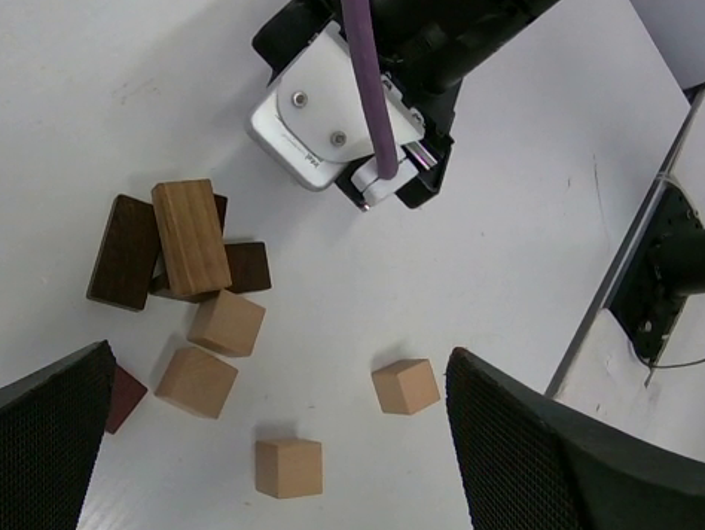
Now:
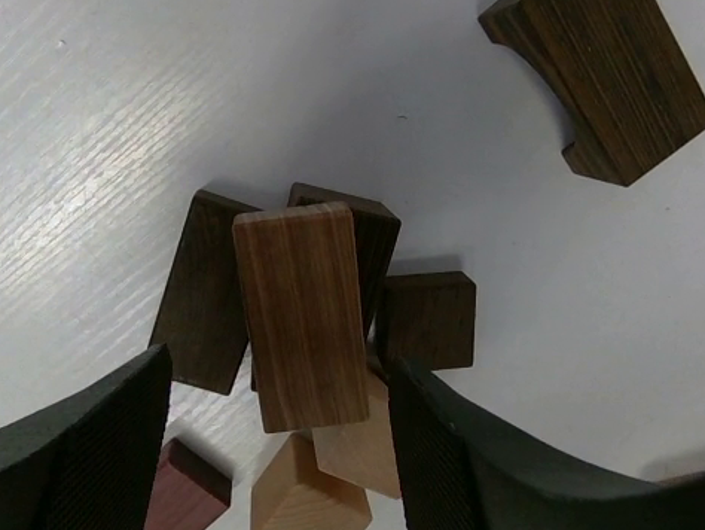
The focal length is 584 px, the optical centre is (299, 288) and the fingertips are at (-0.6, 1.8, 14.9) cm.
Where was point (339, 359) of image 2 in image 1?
[214, 250]
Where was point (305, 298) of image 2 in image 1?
[194, 218]
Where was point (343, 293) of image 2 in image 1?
[211, 217]
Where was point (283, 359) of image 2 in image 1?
[186, 250]
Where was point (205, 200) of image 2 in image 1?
[125, 196]
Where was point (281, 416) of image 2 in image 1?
[188, 281]
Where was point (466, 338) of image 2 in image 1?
[265, 271]
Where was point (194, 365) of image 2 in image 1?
[123, 289]
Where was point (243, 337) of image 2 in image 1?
[150, 268]
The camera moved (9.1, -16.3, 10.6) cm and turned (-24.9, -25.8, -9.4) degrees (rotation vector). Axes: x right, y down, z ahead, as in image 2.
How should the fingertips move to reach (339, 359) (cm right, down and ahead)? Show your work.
Same point in image 1: (214, 250)
Lens distortion: small
With the camera's turn undone = (214, 250) rotated by (24.9, 25.8, 9.4) degrees = (528, -35)
Disparity in y = -35 − 359 = -394 px
Pixels from centre = -35 − 288 = -323 px
Depth = (focal length × move down − pixels from centre × move ahead) / disparity = (584 × (-16.3) − (-323) × 10.6) / (-394) = (-9519.2 − (-3423.8)) / (-394) = -6095.4 / (-394) = 15.5 cm
Right of the camera = (x − centre x) × depth / focal length = (339 − 299) × 15.5 / 584 = 1.1 cm
Down from the camera = (y − centre y) × depth / focal length = (359 − 288) × 15.5 / 584 = 1.9 cm
From the fingertips = (right, down, depth) − fingertips = (1.1, 1.9, 15.5) − (-0.6, 1.8, 14.9) = (1.7, 0.1, 0.6) cm
Between the fingers? yes
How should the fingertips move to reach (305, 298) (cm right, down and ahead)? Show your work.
Same point in image 1: (194, 218)
Lens distortion: small
With the camera's turn undone = (194, 218) rotated by (24.9, 25.8, 9.4) degrees = (512, -80)
Disparity in y = -80 − 298 = -378 px
Pixels from centre = -80 − 288 = -368 px
Depth = (focal length × move down − pixels from centre × move ahead) / disparity = (584 × (-16.3) − (-368) × 10.6) / (-378) = (-9519.2 − (-3900.8)) / (-378) = -5618.4 / (-378) = 14.9 cm
Right of the camera = (x − centre x) × depth / focal length = (305 − 299) × 14.9 / 584 = 0.2 cm
Down from the camera = (y − centre y) × depth / focal length = (298 − 288) × 14.9 / 584 = 0.3 cm
From the fingertips = (right, down, depth) − fingertips = (0.2, 0.3, 14.9) − (-0.6, 1.8, 14.9) = (0.8, -1.5, 0.0) cm
Between the fingers? maybe
